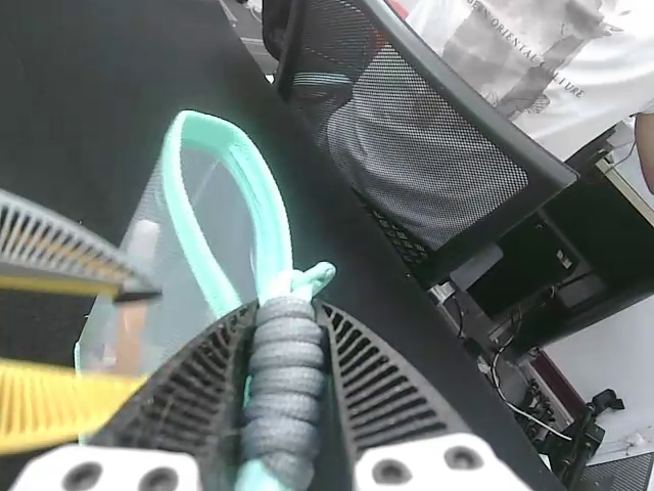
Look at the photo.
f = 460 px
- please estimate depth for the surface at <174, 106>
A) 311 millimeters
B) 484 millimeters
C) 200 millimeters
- B
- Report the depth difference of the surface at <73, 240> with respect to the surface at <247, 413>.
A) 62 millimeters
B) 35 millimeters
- A
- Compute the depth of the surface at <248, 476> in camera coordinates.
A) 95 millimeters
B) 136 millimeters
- A
